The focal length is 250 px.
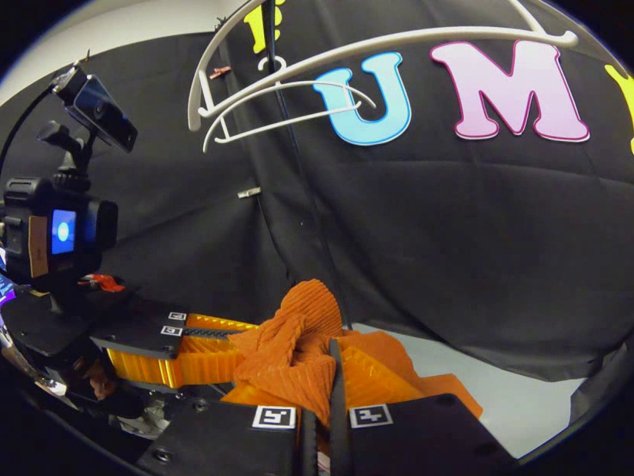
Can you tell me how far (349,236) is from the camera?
3.084 feet

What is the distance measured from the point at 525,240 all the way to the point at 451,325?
52.1cm

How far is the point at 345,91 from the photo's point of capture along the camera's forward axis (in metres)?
0.590

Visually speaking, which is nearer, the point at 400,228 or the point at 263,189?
the point at 400,228

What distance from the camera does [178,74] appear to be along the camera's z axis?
72.5 centimetres

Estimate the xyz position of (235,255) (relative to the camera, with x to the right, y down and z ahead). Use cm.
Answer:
(-37.6, 9.3, 109.2)

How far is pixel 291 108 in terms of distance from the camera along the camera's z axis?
0.770 m

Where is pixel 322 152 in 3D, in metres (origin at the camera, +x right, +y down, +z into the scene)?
(0.017, -0.337, 0.802)

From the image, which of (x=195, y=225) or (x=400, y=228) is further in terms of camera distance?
(x=195, y=225)

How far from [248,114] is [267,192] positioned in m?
0.418

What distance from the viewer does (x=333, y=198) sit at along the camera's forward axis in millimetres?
888

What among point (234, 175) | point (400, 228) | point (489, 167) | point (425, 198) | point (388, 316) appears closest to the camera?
point (489, 167)

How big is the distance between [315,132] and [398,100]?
1.086 feet

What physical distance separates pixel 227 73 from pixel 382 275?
1251 mm

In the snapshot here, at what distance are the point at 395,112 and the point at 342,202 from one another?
412mm

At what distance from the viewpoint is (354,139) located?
69.0 cm

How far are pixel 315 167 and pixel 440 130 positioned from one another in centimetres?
47.8

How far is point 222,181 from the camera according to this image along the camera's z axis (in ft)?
3.219

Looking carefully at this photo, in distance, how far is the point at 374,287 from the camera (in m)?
1.050

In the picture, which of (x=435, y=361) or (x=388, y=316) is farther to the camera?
(x=388, y=316)

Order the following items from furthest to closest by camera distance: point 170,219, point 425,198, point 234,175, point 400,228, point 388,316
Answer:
point 388,316 → point 234,175 → point 170,219 → point 400,228 → point 425,198

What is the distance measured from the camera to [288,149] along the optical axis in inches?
35.39

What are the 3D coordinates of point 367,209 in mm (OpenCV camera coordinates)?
(170, -110, 809)
